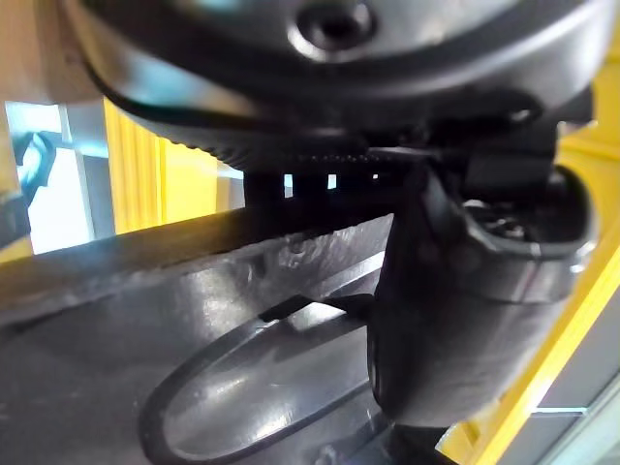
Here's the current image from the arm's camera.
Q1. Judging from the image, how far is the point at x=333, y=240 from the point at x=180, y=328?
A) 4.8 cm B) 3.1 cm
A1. A

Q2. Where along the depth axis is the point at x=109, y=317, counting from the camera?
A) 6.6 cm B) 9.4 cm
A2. A

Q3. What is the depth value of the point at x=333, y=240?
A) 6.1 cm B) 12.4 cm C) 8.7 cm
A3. C

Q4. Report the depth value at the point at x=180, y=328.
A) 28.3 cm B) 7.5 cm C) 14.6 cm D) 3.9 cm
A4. B

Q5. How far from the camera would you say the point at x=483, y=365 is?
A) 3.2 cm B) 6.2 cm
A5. B

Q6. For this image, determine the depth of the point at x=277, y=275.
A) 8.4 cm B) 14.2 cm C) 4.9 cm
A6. A

